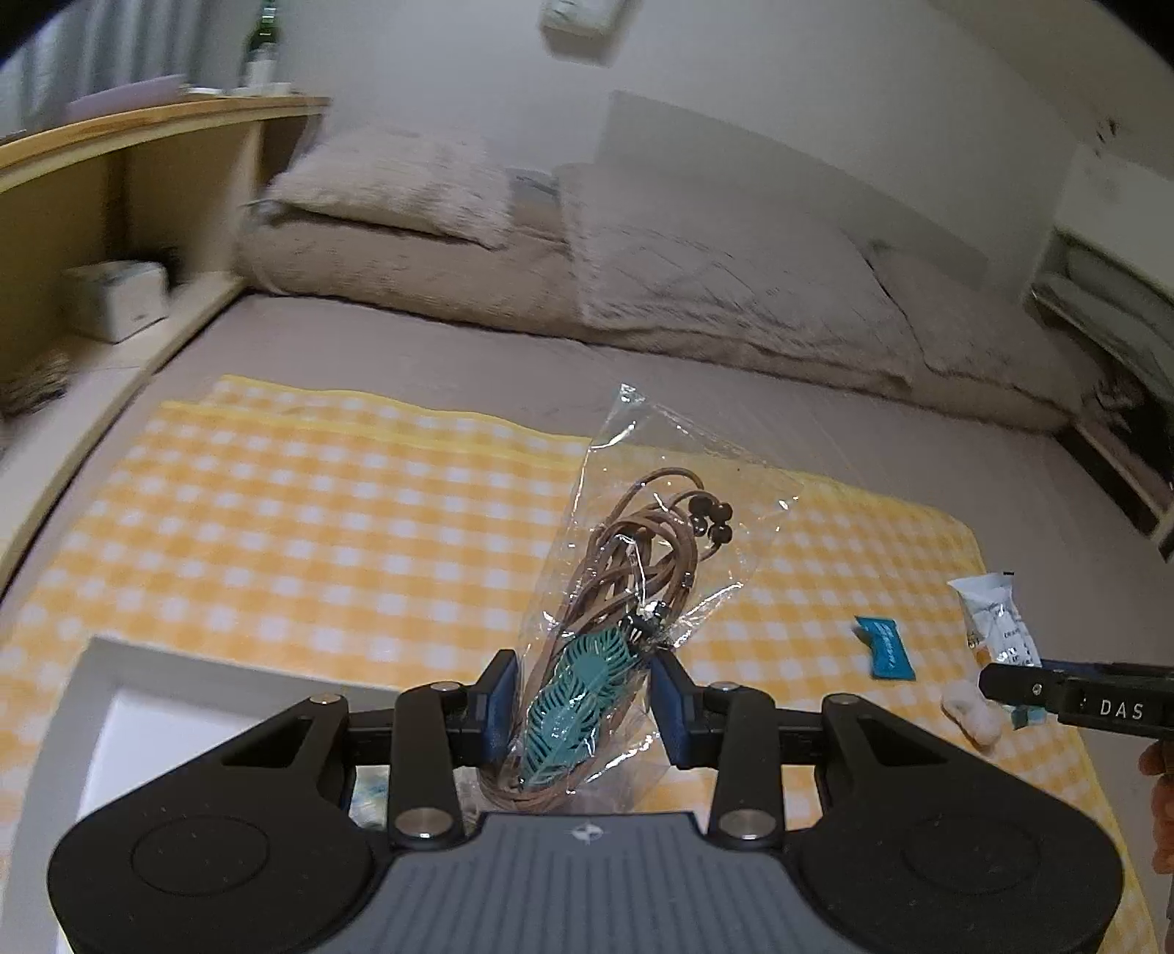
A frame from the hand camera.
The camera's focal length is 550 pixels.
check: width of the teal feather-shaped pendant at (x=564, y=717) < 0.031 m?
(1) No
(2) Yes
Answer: (2) Yes
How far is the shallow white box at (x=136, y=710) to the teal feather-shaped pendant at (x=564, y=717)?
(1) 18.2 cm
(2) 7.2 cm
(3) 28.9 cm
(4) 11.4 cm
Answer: (3) 28.9 cm
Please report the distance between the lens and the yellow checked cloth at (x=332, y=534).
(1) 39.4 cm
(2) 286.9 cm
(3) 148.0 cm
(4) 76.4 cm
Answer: (1) 39.4 cm
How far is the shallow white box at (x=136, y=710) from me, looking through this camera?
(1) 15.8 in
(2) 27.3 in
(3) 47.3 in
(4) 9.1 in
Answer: (4) 9.1 in
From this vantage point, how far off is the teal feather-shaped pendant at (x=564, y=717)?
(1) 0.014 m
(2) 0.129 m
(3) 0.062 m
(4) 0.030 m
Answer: (2) 0.129 m
